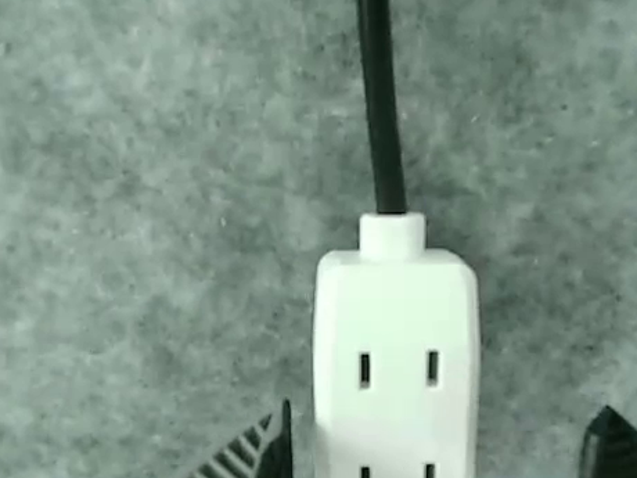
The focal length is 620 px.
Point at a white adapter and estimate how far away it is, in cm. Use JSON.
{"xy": [395, 302], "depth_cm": 10.9}
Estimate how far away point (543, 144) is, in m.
0.122
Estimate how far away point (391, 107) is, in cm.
10.5
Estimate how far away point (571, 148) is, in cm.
12.3
